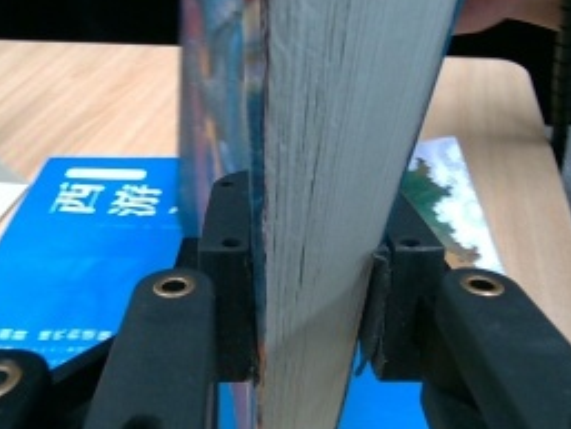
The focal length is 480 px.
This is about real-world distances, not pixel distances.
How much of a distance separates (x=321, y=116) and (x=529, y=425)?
43 millimetres

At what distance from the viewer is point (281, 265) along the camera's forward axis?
0.254 feet

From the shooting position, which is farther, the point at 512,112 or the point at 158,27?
the point at 158,27

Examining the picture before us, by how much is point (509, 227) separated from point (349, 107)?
0.816ft

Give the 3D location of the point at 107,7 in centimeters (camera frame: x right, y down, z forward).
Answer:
(-46.0, -53.5, 123.8)

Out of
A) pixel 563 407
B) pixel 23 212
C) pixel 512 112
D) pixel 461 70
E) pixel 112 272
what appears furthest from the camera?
pixel 461 70

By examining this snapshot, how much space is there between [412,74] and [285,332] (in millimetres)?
47

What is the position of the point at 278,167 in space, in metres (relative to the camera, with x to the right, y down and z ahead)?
(-0.001, -0.007, 0.068)

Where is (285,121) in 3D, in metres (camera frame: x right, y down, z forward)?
(0.000, -0.012, 0.064)

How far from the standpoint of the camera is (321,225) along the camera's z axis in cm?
7.5

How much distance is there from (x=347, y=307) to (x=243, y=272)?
0.065 feet

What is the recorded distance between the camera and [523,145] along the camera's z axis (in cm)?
34.3

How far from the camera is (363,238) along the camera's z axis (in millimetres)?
80

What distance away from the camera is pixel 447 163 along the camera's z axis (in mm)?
268

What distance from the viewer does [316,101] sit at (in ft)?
0.21

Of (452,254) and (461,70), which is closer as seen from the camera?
(452,254)

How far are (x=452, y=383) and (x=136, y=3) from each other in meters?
1.35

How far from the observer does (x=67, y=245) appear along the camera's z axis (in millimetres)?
235

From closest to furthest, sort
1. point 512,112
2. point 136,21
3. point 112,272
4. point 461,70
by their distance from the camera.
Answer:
point 112,272, point 512,112, point 461,70, point 136,21

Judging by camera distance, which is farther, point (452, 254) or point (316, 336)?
point (452, 254)

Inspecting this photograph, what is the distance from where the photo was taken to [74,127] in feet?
1.27

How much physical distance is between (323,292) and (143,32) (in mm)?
1348

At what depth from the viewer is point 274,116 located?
6.3 cm
